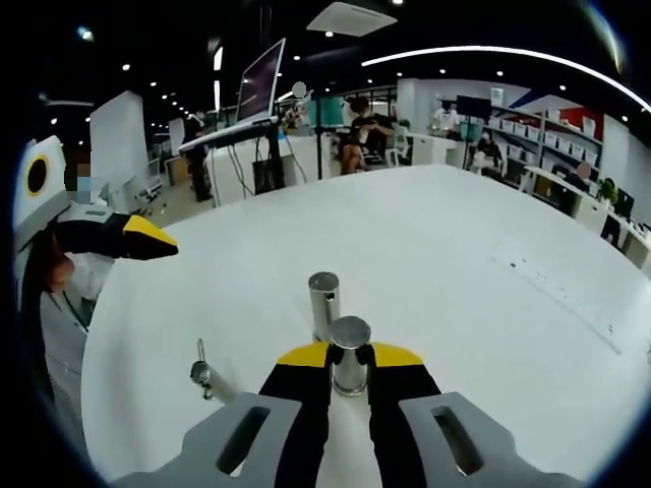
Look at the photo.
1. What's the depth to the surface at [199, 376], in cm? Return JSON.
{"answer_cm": 7.3}
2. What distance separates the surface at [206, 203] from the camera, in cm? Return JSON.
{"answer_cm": 256.4}
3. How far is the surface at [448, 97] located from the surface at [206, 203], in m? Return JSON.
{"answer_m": 5.756}
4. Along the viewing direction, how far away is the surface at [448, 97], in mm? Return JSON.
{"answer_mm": 3931}
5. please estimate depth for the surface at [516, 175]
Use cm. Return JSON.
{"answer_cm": 335.5}
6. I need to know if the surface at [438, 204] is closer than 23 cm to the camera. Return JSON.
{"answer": false}
